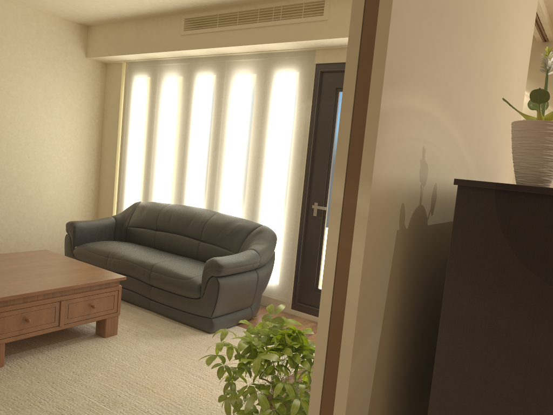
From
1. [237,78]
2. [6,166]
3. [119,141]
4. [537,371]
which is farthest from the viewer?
[119,141]

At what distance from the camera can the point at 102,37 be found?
19.7 feet

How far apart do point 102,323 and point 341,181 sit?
3091 mm

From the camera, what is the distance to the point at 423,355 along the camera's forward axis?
177 cm

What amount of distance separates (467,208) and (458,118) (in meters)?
0.56

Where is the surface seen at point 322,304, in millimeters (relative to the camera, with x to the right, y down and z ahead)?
(123, 261, 1289)

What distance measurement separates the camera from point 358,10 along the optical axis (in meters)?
1.21

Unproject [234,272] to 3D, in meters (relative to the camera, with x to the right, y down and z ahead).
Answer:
(-0.36, 0.55, 4.10)

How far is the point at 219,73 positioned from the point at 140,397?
3.54m

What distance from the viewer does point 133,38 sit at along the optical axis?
18.6 ft

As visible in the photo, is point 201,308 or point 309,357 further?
point 201,308

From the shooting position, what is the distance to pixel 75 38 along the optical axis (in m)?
6.06

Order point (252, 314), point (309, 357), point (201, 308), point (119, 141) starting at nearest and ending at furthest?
point (309, 357), point (201, 308), point (252, 314), point (119, 141)

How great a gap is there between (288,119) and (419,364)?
3.36 metres

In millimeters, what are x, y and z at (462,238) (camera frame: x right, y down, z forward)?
(508, 85, 1311)

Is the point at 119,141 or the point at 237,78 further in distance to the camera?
the point at 119,141

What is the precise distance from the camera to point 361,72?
3.97 ft

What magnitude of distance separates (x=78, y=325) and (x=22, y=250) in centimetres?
289

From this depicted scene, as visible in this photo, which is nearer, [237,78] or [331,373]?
[331,373]

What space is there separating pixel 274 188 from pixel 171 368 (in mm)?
2142

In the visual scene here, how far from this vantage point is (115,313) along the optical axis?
3.79 meters

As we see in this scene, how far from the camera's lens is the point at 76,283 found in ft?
11.4

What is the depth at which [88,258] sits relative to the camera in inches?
196
